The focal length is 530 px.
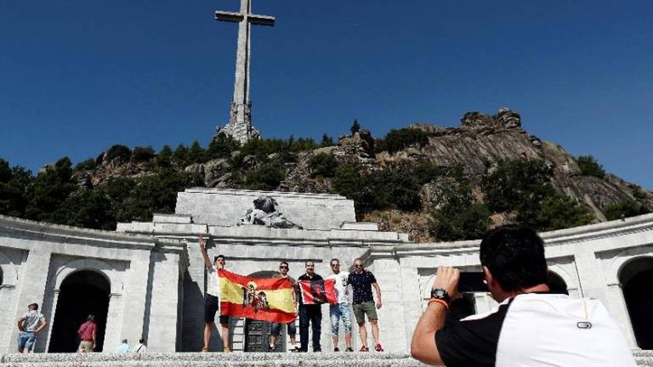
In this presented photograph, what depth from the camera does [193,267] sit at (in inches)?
890

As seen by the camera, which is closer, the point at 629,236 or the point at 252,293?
the point at 252,293

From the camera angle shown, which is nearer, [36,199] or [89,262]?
[89,262]

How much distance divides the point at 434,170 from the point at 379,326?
172 feet

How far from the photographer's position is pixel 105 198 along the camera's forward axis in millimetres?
54656

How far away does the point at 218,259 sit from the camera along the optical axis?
14.0 meters

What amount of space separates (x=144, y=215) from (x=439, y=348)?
56865 mm

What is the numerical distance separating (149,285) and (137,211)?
3892 cm

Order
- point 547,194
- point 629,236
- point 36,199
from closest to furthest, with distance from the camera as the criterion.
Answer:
point 629,236 → point 36,199 → point 547,194

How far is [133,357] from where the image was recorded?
31.8 ft

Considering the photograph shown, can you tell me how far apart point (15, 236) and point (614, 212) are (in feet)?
195

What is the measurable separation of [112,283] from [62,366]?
431 inches

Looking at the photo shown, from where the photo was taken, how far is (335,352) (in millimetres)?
10312

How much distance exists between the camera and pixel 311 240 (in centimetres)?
2398

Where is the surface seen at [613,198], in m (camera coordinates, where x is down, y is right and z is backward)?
(2.03, 38.99, -72.62)

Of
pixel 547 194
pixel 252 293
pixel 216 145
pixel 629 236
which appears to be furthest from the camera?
pixel 216 145

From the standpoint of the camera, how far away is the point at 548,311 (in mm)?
2650

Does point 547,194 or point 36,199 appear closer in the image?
point 36,199

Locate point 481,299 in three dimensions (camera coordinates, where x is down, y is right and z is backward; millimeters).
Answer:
(4485, 5957, -20594)

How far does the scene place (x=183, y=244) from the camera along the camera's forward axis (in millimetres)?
20906

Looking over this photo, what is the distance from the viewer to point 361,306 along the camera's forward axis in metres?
13.7

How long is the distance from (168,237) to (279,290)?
31.3ft

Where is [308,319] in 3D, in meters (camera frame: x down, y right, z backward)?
(3.60, -0.46, -14.17)
